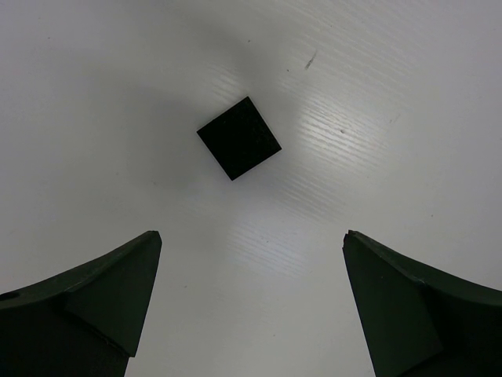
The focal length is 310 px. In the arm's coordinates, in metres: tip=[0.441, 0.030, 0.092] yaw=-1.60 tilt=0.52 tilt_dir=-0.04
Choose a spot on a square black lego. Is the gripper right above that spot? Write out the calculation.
Square black lego: at (239, 139)
Spot straight below the gripper: (251, 174)
Gap right in the image ≈ -0.009 m
Gap up in the image ≈ 0.029 m
Image right, in the arm's axes = (cos(yaw), sin(yaw)) = (cos(-1.60), sin(-1.60)) = (-0.029, -1.000)
Image up, in the arm's axes = (-sin(yaw), cos(yaw)) = (1.000, -0.029)
Move = gap right * image right + gap up * image up = -0.009 * (-0.029, -1.000) + 0.029 * (1.000, -0.029) = (0.029, 0.008) m
Goal = tip + move = (0.441, 0.030) + (0.029, 0.008) = (0.470, 0.038) m
Length of the move = sqrt(0.029^2 + 0.008^2) = 0.030 m
Lined up (within 0.02 m)? 0.030 >= 0.02, so no
